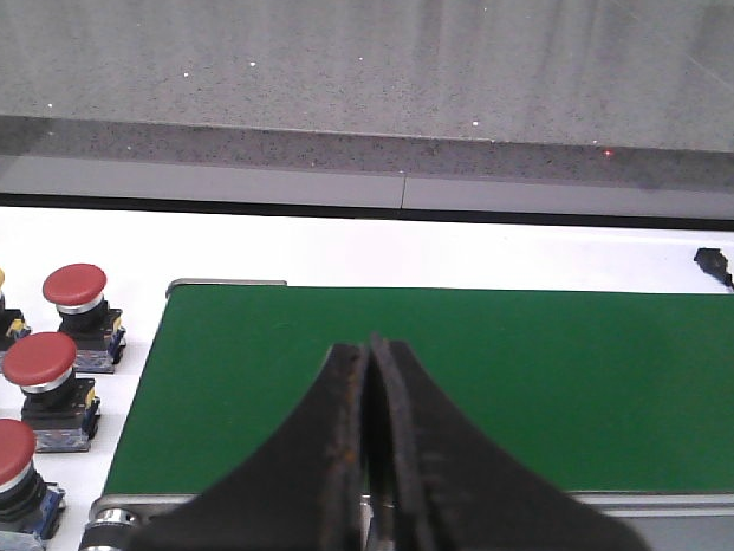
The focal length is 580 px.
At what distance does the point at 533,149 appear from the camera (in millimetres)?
540

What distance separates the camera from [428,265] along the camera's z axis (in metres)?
0.539

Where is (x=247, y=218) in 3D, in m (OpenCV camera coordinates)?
(-0.119, -0.057, 0.577)

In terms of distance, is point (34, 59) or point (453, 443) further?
point (34, 59)

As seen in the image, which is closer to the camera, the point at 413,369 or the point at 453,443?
the point at 453,443

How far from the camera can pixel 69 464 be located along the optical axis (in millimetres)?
367

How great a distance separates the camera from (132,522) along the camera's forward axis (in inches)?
10.85

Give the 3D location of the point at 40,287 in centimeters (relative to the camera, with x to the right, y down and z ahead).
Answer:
(-26.8, 1.0, 48.3)

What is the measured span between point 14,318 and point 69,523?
14.7cm

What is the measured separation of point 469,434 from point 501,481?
0.47 inches

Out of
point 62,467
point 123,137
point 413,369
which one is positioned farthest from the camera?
point 123,137

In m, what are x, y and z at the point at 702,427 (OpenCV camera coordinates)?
(0.187, 0.084, 0.333)

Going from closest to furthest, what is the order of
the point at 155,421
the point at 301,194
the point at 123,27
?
the point at 155,421 < the point at 301,194 < the point at 123,27

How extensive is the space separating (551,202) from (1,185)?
538 mm

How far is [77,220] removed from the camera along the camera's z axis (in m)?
0.556

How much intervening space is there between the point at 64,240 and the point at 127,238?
0.053 m

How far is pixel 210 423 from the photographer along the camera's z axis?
314 mm

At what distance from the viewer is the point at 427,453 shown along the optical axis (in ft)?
0.238

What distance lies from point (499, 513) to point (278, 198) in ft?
1.771

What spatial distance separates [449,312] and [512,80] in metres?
0.370

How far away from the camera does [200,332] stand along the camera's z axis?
1.191ft

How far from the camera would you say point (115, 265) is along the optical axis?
0.509 m
